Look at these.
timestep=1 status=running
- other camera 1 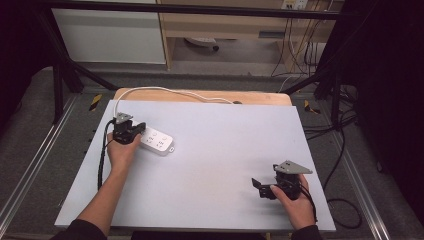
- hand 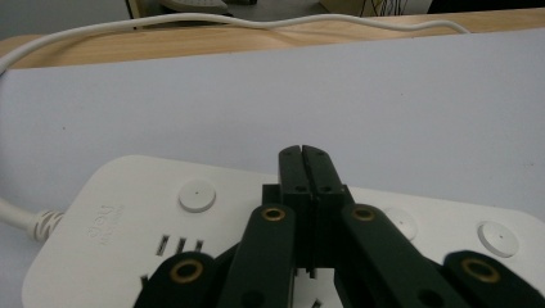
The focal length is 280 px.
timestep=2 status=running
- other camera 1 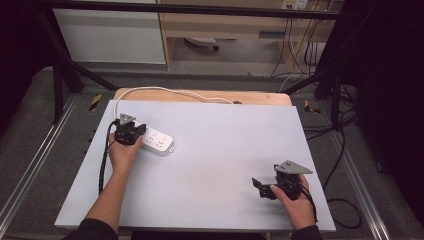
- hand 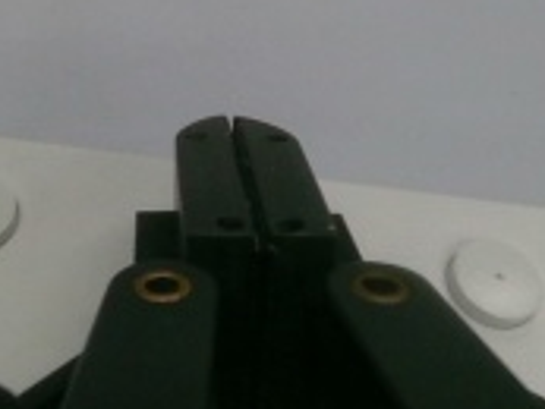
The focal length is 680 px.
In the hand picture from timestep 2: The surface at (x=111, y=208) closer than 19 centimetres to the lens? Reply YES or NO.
YES

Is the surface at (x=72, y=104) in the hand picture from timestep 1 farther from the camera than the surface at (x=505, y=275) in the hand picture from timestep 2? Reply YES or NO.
YES

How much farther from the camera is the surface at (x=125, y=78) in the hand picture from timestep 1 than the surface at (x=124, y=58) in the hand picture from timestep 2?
3.6 centimetres

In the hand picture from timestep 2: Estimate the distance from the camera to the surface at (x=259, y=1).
19.4 centimetres

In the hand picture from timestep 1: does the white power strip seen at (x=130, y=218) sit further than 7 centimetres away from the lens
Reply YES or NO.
YES

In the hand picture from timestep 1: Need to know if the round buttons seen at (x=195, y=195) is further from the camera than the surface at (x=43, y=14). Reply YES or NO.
NO

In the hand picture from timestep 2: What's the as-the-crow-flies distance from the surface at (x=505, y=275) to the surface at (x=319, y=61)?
8.7 centimetres

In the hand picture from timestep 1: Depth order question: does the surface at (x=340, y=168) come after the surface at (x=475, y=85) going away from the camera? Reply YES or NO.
NO

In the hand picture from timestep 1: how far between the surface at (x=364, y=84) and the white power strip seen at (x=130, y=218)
20.3 centimetres

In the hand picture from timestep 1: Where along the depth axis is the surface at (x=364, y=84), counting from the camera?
23.5 centimetres

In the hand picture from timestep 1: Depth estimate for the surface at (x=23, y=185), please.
14.3 centimetres

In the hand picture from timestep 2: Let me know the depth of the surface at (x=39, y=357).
9.5 centimetres

